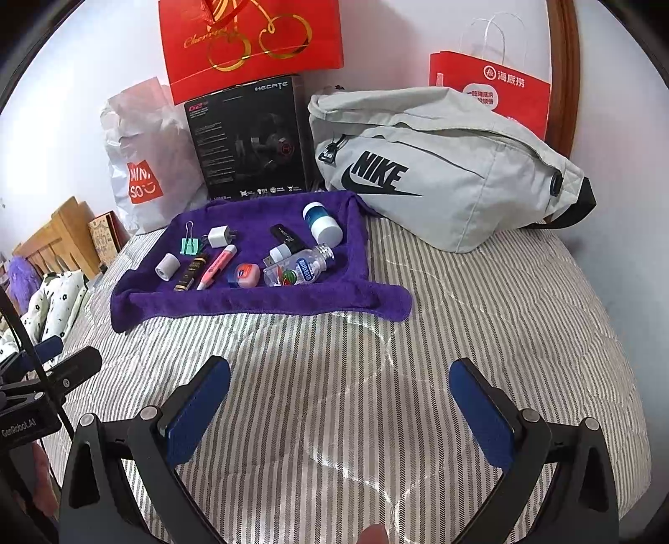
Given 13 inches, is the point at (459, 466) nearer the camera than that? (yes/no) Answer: Yes.
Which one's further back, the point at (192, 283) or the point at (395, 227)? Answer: The point at (395, 227).
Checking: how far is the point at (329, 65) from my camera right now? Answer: 11.2 inches.
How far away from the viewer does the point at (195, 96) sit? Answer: 12.1 inches.
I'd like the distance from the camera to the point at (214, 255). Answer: 13.8 inches.
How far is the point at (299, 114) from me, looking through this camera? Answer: 14.1 inches.
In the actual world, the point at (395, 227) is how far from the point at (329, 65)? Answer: 10.9 inches.
